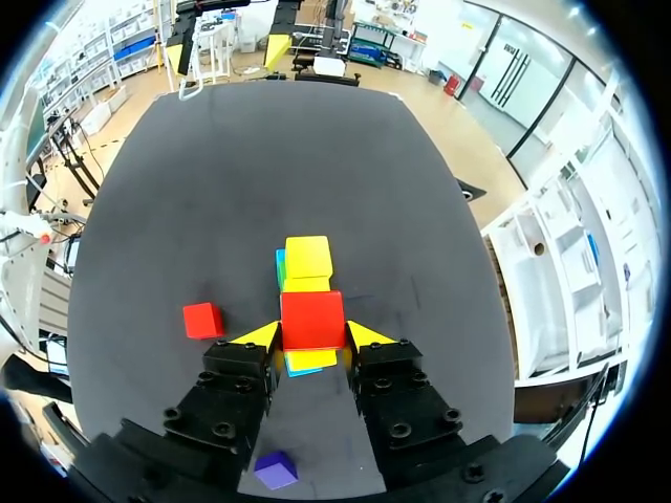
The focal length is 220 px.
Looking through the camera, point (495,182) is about 184.6 cm away.
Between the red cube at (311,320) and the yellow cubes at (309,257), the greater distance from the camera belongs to the yellow cubes.
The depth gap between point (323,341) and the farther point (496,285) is 17.2 cm.
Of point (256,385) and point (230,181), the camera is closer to point (256,385).
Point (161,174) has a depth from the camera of 26.8 cm.
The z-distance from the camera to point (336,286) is 23.9 cm.
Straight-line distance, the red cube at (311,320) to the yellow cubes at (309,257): 5.3 cm.
